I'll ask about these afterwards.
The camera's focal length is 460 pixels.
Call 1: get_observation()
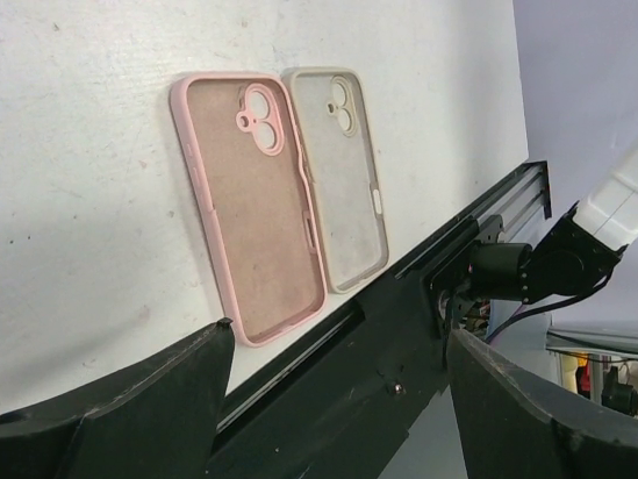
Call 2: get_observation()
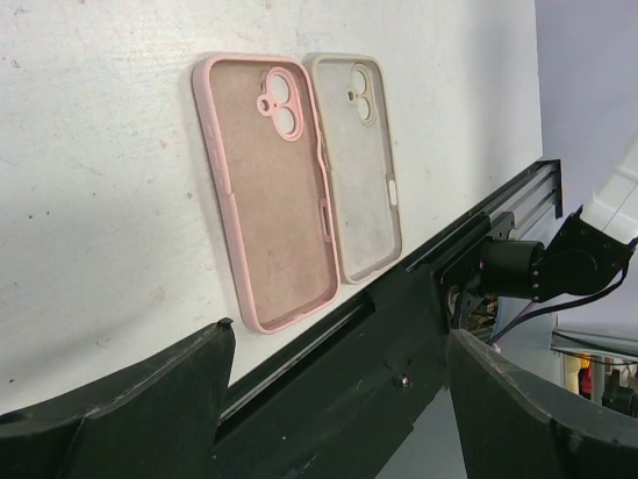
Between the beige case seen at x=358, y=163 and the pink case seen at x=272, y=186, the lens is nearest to the pink case.
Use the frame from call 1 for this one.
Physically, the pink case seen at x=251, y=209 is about 15.5 cm in length.
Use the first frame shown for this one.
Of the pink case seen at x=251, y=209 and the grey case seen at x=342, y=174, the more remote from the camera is the grey case.
